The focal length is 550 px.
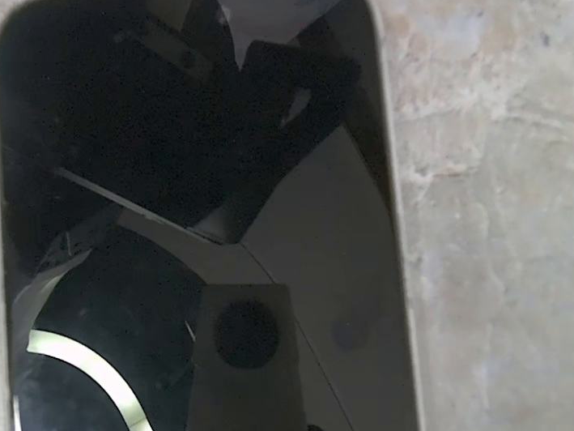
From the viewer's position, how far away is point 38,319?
0.096 metres

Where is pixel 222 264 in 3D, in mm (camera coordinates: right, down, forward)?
(-13, 9, 100)

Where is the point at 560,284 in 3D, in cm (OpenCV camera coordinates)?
(5.1, 1.3, 10.8)

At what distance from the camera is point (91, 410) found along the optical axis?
9.3 centimetres

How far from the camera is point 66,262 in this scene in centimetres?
9.8

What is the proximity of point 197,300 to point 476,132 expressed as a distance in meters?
0.063

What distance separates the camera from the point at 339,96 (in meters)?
0.111

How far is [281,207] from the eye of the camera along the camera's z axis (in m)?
0.104

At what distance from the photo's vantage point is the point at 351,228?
0.105m

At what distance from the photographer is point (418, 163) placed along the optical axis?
11.1 cm

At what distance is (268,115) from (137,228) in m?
0.032

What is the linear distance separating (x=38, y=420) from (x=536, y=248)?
0.098 meters

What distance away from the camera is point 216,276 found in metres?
0.100

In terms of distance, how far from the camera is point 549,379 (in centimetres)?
10.4

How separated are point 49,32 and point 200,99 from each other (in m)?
0.032

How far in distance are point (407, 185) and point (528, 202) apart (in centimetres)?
2.3

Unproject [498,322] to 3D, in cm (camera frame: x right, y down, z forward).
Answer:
(3.9, 1.9, 10.5)
